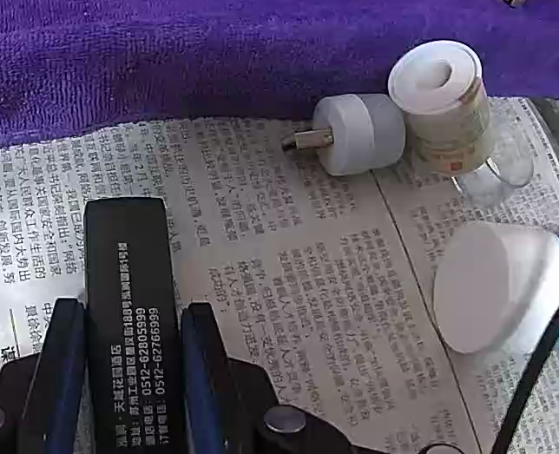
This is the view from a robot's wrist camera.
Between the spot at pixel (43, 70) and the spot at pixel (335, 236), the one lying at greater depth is the spot at pixel (335, 236).
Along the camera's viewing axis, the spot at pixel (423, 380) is 0.14 m out.
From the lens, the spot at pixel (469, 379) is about 0.15 m away.
